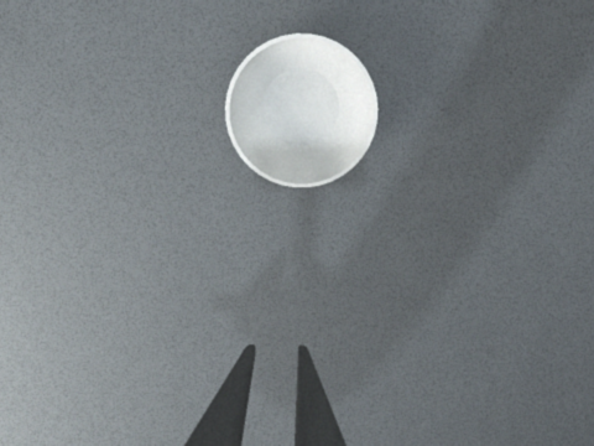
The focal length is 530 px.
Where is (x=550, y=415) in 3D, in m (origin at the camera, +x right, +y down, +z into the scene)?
(0.277, 0.210, 0.569)

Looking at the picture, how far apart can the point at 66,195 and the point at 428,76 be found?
332mm

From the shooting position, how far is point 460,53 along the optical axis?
1.421 ft

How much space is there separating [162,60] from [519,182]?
0.329 meters

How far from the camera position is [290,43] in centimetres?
40.7

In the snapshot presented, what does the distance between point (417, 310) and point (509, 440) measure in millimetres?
203

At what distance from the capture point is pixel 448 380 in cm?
55.0

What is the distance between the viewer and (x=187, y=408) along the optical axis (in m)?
0.558

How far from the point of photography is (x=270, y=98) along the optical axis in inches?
17.35

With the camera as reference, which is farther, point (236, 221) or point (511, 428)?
point (511, 428)

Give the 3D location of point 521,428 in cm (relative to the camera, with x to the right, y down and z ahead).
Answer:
(24.8, 22.6, 57.4)

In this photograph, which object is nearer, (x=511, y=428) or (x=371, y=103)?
(x=371, y=103)

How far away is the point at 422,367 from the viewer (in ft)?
1.784

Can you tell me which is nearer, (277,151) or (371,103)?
(371,103)

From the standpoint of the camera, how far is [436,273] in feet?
1.657

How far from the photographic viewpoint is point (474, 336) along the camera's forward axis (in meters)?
0.531

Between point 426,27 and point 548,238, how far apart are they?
0.229 metres
